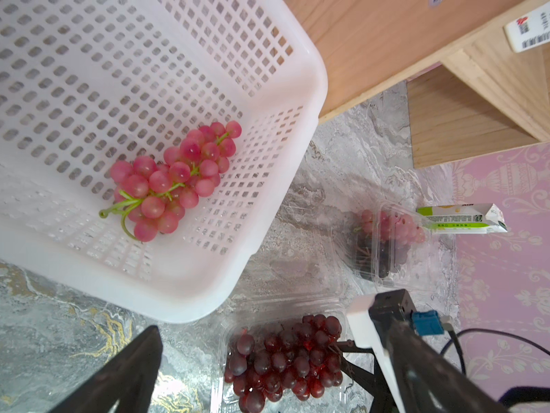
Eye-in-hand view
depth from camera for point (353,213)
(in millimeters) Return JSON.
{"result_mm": 412}
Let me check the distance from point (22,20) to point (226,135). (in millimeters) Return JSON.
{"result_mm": 185}
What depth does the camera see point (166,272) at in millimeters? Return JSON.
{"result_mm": 179}
